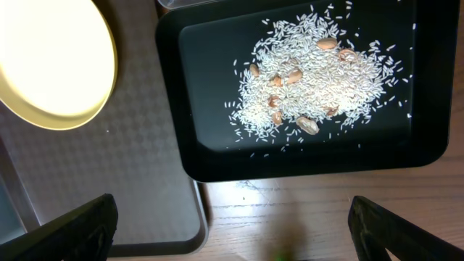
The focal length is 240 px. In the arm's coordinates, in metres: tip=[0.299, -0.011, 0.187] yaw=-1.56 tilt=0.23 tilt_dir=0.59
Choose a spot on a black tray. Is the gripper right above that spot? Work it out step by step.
Black tray: pixel (204, 109)
Spot straight below the gripper: (251, 120)
Gap right in the picture: about -0.058 m
Gap up in the picture: about 0.012 m
Picture right, in the arm's axes = (cos(yaw), sin(yaw)) = (cos(-1.56), sin(-1.56)) = (0.011, -1.000)
Picture up, in the arm's axes = (-sin(yaw), cos(yaw)) = (1.000, 0.011)
Move = gap right * picture right + gap up * picture up = -0.058 * (0.011, -1.000) + 0.012 * (1.000, 0.011) = (0.011, 0.058) m
Target = tip + move = (0.299, -0.011) + (0.011, 0.058) = (0.310, 0.047) m
Distance to move = sqrt(0.011^2 + 0.058^2) = 0.059 m
Lined up (within 0.02 m)? 0.059 >= 0.02, so no
